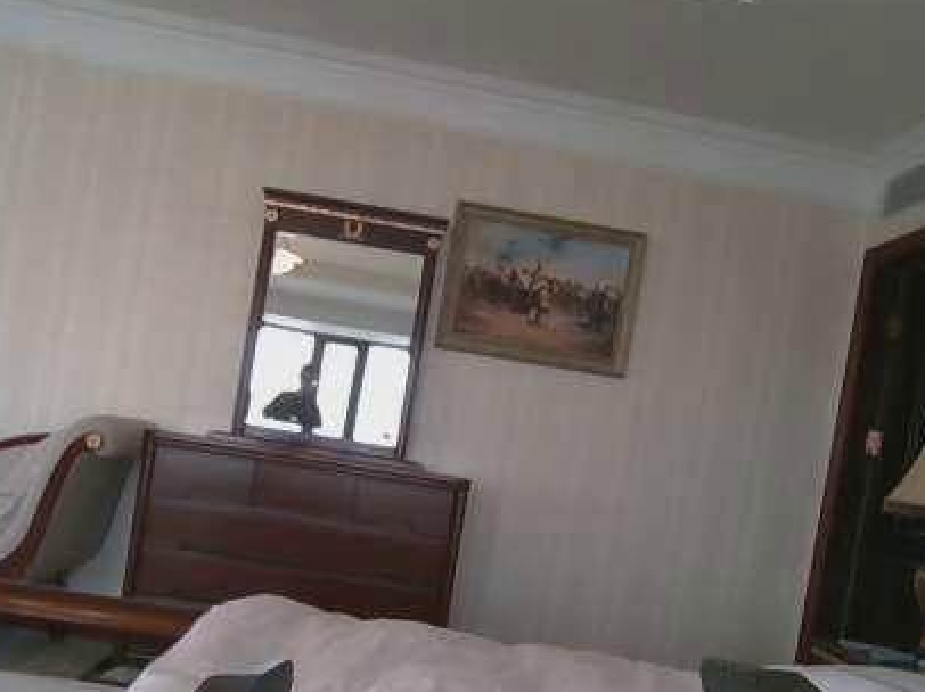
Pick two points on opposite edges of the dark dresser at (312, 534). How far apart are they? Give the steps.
True size ~ 113.9 cm
Edges: (136, 510), (457, 555)
Apparent size = sqrt((457 - 136)**2 + (555 - 510)**2) = 324 px
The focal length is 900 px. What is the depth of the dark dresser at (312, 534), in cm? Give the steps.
Depth = focal length * true size / apparent size = 900 * 113.9 / 324 = 316.4 cm
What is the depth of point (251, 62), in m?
3.589
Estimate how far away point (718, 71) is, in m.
3.278
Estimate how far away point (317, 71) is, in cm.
361.5
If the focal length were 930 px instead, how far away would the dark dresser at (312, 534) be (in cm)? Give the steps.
Depth = focal length * true size / apparent size = 930 * 113.9 / 324 = 326.9 cm
